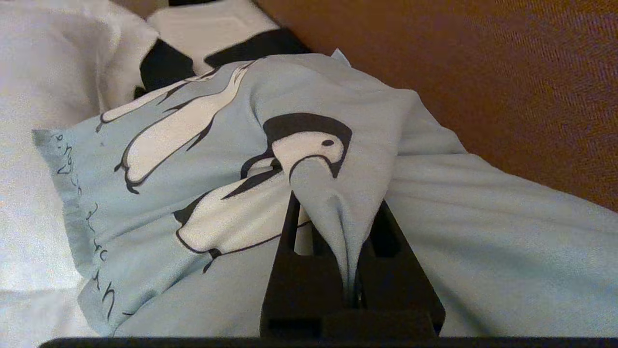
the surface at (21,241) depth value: 0.45 m.
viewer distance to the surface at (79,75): 0.70 m.
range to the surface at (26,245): 0.45 m.
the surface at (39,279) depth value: 0.46 m.
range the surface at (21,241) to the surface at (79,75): 0.42 m.
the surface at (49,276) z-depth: 0.46 m.
